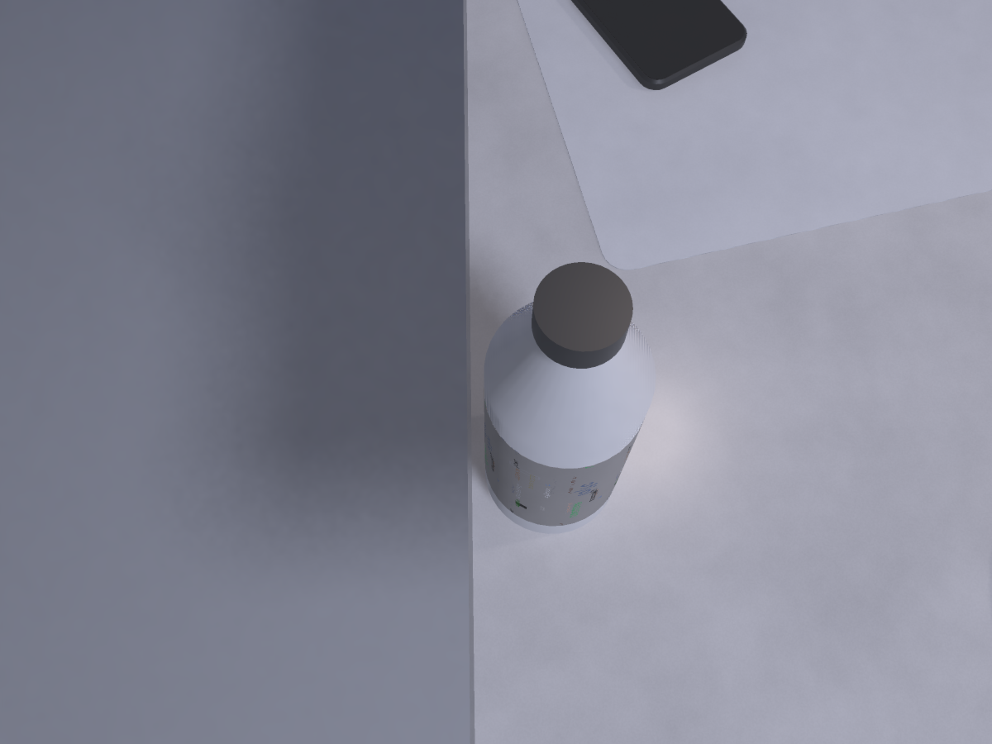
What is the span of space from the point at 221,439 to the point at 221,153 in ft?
1.529

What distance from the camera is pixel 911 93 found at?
1.726 ft

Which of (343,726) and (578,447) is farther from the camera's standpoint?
(343,726)

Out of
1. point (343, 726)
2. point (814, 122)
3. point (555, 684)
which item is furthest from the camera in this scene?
point (343, 726)

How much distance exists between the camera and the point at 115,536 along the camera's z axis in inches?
48.93

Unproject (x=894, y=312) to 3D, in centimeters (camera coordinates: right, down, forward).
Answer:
(19.7, -2.9, 47.5)

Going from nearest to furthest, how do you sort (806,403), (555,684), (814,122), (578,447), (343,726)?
(578,447), (555,684), (806,403), (814,122), (343,726)

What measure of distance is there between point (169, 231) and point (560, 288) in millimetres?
1251

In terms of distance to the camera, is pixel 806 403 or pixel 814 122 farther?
pixel 814 122

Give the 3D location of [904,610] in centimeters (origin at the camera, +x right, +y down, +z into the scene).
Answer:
(17.9, 10.4, 41.9)

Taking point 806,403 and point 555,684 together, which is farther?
point 806,403

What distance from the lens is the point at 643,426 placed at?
1.480 ft

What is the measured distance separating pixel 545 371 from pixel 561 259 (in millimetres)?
191

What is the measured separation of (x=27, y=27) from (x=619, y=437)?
1.593m

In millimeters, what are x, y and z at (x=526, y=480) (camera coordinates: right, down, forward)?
(11, 41, 365)

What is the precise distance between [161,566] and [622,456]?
101.8cm

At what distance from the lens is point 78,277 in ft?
4.557

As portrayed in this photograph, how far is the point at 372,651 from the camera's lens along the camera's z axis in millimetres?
1189

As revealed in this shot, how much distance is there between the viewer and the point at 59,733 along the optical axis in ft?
3.775

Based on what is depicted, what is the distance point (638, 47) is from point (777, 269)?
14.8 cm

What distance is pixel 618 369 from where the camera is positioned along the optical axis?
1.006 feet

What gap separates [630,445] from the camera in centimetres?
35.2

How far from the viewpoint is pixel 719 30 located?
0.532m
